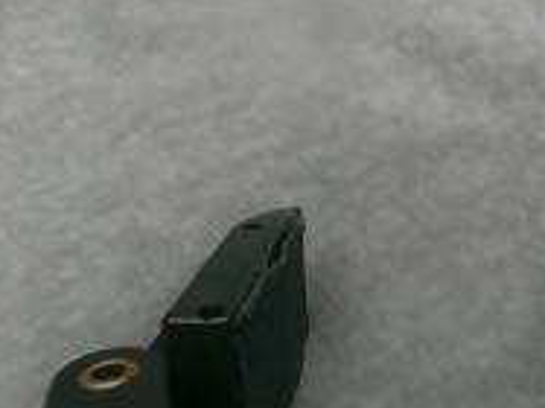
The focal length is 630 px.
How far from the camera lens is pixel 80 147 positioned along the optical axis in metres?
0.161

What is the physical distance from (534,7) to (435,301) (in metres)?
0.083

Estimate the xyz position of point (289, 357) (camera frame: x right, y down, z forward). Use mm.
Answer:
(3, 22, 92)

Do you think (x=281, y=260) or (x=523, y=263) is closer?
(x=281, y=260)

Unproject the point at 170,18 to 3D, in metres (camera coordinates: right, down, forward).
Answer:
(-0.026, -0.049, 0.176)

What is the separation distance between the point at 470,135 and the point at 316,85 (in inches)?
1.55

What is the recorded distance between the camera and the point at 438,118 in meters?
0.146

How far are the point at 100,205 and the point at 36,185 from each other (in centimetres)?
1.7

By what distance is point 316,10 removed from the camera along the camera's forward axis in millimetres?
169

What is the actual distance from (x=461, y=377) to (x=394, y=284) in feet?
0.079

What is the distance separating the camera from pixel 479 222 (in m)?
0.134

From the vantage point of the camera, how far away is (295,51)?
16.3 centimetres

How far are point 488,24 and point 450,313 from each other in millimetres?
75

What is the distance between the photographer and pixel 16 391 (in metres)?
0.125

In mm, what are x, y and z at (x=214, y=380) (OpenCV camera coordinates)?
(-6, 20, 75)

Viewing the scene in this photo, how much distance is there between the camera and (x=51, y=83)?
17.1 centimetres

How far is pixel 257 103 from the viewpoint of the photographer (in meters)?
0.156

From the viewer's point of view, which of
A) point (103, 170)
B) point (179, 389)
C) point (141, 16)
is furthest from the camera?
point (141, 16)

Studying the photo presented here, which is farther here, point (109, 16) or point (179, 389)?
point (109, 16)

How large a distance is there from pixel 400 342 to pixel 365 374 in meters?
0.014

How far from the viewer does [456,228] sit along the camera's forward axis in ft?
0.440

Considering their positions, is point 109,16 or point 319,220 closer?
point 319,220

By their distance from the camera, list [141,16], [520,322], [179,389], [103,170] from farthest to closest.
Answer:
[141,16], [103,170], [520,322], [179,389]
